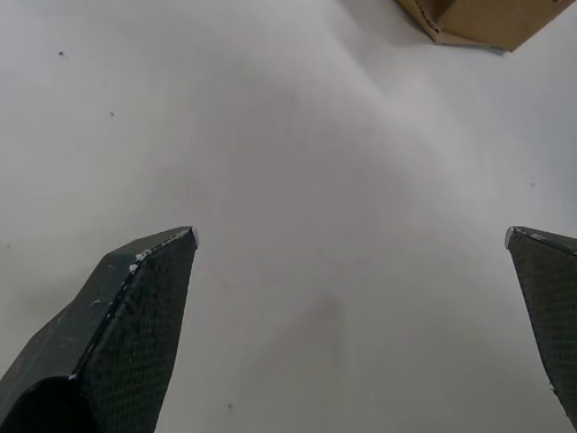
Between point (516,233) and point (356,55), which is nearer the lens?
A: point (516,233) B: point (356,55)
A
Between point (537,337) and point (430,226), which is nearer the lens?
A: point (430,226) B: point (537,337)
B
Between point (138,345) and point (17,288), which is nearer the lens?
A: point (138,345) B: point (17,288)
A
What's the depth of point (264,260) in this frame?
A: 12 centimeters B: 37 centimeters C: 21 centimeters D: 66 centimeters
A
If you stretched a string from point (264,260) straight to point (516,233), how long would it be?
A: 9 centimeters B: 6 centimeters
B
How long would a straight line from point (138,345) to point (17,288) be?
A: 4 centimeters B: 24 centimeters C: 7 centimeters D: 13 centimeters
A
